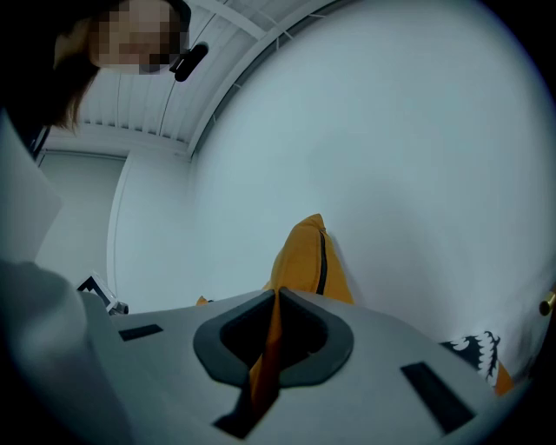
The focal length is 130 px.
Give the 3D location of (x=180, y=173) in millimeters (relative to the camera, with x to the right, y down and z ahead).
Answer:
(-1375, -711, 1498)

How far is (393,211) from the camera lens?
0.817 feet

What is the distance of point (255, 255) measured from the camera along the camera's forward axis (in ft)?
1.872

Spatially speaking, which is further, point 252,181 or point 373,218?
point 252,181

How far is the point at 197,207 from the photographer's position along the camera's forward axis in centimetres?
124.7

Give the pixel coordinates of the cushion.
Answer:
[304, 257]

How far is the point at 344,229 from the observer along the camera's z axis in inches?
12.94

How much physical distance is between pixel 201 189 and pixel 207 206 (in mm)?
322

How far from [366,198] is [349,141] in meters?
0.183

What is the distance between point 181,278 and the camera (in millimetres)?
1108

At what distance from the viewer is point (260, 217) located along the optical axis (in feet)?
1.849

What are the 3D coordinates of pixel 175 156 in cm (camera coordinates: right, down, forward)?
(-154.7, -100.5, 151.3)

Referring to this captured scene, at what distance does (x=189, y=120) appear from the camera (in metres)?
1.285

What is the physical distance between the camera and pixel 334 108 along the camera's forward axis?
346 millimetres

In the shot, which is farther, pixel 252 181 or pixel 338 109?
pixel 252 181

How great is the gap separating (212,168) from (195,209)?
0.526 m

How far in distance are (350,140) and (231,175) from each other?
27.24 inches
